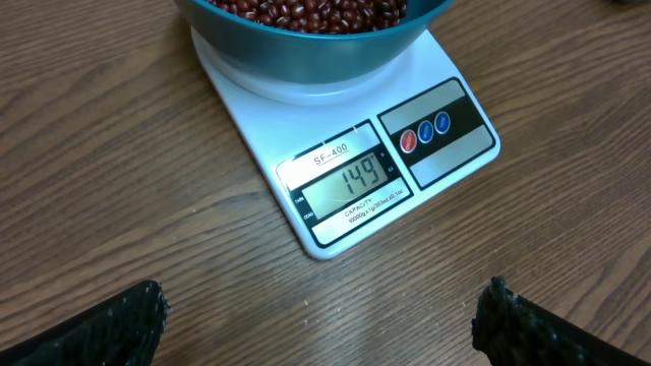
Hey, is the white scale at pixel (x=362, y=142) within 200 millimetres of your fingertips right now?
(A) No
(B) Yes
B
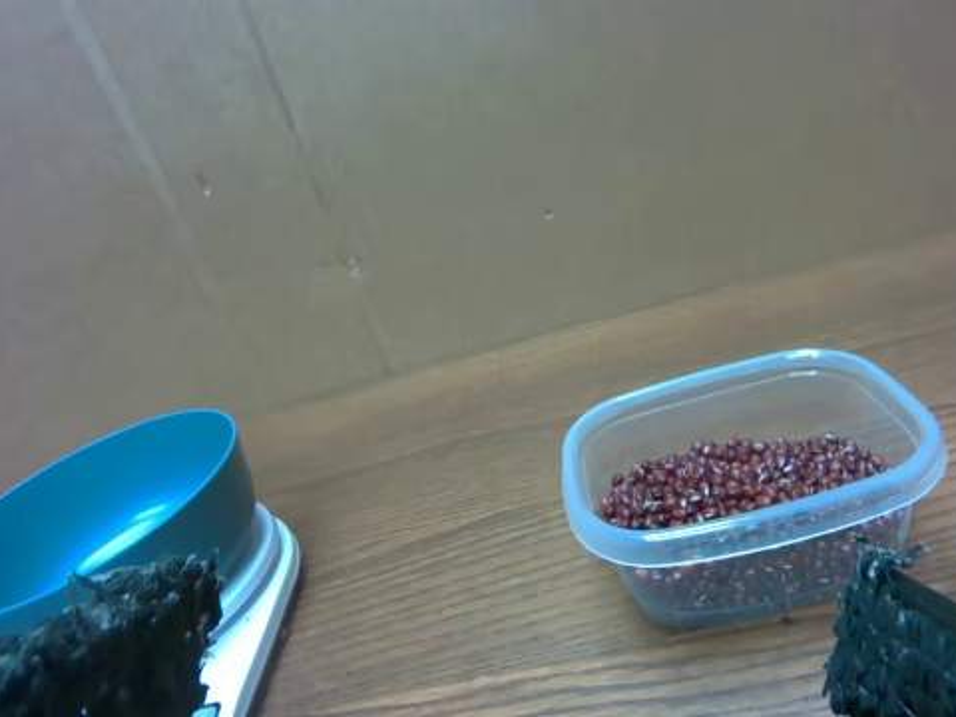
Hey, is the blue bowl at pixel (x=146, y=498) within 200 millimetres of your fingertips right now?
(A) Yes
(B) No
B
